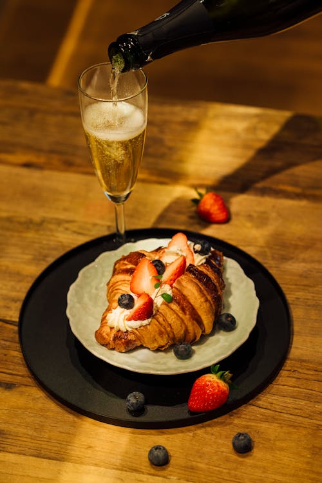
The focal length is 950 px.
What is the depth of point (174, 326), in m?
0.783
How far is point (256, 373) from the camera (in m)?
0.787
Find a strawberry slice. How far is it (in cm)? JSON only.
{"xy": [143, 277], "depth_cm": 80.2}
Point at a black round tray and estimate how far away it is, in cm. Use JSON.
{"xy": [117, 383], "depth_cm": 78.4}
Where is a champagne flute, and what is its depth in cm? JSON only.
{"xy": [114, 131], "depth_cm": 81.7}
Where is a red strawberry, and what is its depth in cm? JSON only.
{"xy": [210, 391], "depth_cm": 75.3}
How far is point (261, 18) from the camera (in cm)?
85.8
